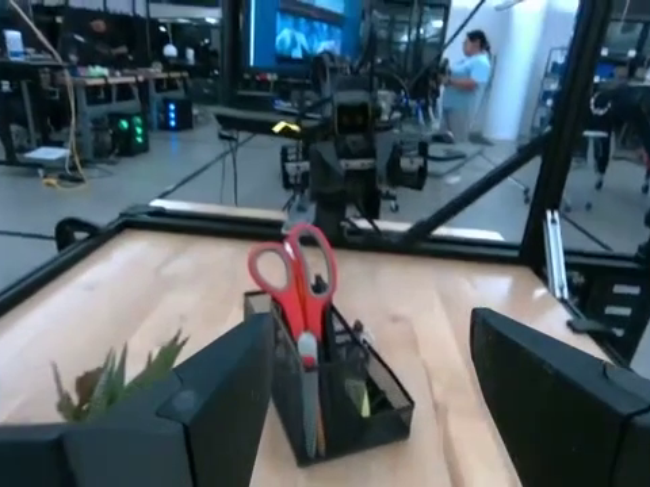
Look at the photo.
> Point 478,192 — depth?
Its depth is about 0.72 meters.
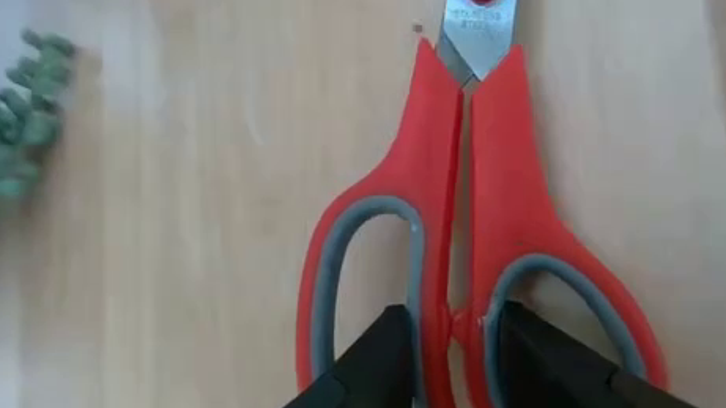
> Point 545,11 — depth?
Its depth is about 0.12 meters.
